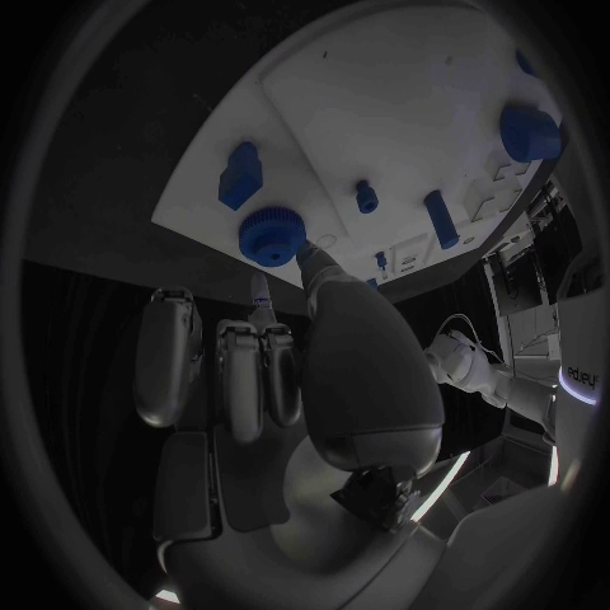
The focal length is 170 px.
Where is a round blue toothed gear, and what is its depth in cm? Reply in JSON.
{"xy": [270, 235], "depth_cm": 12.9}
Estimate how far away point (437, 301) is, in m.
1.17
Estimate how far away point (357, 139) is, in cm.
6.9
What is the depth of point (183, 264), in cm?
16.7
